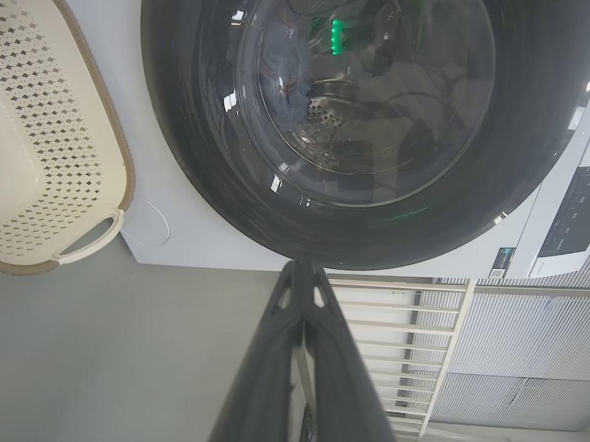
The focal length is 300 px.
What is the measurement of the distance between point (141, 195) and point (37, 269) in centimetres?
20.7

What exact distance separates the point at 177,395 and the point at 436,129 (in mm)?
815

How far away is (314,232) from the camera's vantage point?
1.356 ft

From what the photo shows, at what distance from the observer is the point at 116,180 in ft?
1.374

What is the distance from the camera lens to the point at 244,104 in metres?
0.380

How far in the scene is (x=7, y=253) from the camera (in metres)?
0.320

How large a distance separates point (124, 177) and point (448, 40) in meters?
0.440

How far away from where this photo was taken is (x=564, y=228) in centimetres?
37.3

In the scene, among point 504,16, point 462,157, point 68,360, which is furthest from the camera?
point 68,360

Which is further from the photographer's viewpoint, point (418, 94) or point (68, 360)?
point (68, 360)

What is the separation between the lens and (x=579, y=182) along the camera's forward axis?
1.086 ft

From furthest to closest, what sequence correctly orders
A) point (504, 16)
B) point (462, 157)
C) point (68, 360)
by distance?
1. point (68, 360)
2. point (462, 157)
3. point (504, 16)

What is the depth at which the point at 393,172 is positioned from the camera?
1.305ft

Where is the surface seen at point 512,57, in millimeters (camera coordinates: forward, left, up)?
(284, -223, 168)

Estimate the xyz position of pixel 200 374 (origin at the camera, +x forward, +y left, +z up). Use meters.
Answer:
(0.857, 0.265, -0.434)

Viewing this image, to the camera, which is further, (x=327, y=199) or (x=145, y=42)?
(x=327, y=199)

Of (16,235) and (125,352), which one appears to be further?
(125,352)

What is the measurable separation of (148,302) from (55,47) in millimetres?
489

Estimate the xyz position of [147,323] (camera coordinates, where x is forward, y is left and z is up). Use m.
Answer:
(0.645, 0.310, -0.217)

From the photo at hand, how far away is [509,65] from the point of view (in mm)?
289

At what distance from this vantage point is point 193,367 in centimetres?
82.6

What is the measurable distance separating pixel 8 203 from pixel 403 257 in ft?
1.715

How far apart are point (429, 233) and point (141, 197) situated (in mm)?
435
